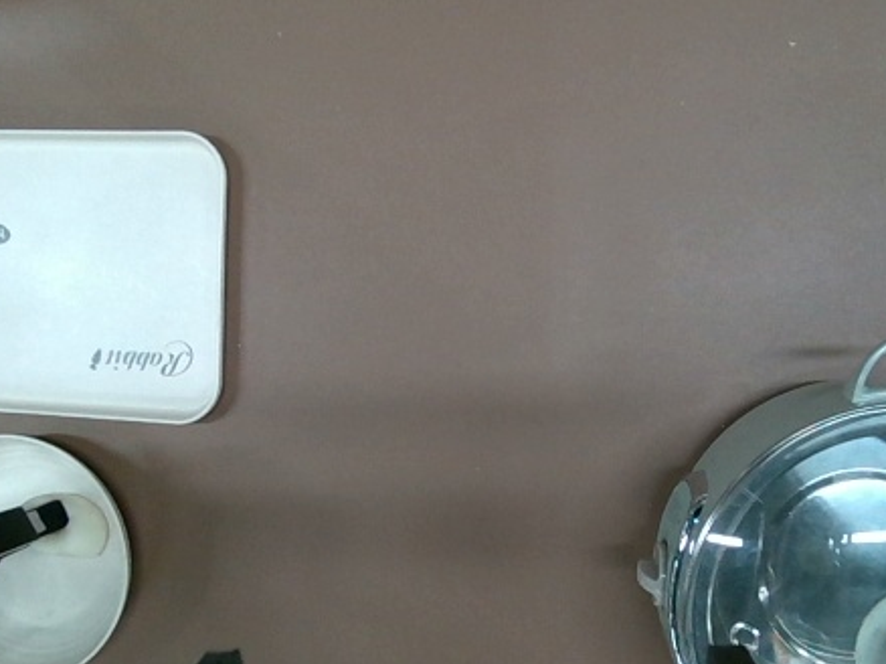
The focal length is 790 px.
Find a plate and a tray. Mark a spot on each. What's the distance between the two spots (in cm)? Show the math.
Plate: pixel (35, 616), depth ≈ 62.7 cm
Tray: pixel (49, 260), depth ≈ 61.0 cm
Difference across the image ≈ 28.6 cm
Depth difference = 62.7 - 61.0 = 1.7 cm
Straight-line distance = sqrt(difference across the image^2 + depth difference^2) = sqrt(28.6^2 + 1.7^2) = 28.7 cm
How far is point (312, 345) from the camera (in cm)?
58.6
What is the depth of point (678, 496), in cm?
48.5
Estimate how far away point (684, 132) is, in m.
0.538
